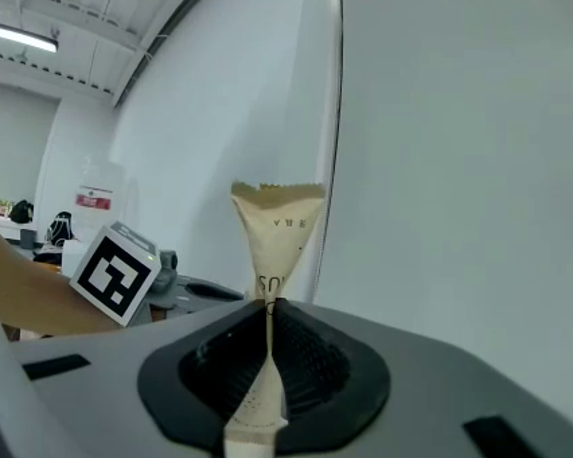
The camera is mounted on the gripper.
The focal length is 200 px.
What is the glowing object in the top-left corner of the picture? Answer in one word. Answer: Light
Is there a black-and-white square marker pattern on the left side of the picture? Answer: Yes, there is.
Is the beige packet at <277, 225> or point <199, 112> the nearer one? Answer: the beige packet at <277, 225>
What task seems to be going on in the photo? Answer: A gripper is holding a small paper packet by its middle.
